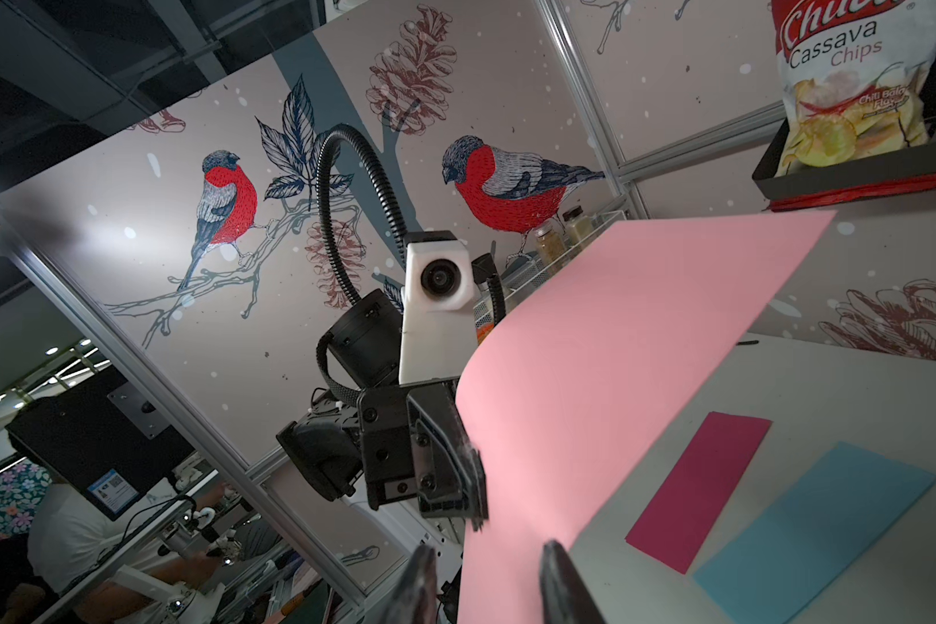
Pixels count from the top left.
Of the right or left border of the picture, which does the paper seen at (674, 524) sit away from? left
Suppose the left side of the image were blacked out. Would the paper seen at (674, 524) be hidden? no
